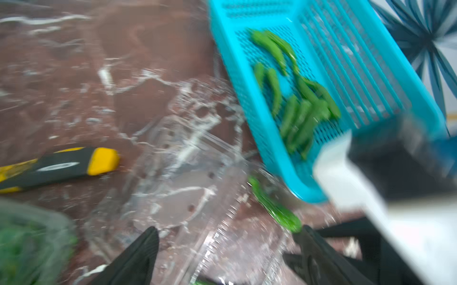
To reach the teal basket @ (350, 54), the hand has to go right.
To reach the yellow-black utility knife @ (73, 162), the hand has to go left.
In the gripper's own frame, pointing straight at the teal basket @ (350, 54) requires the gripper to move up.
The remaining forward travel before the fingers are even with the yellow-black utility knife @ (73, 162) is 9.6 cm.
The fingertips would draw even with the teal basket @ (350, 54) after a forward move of 26.2 cm.
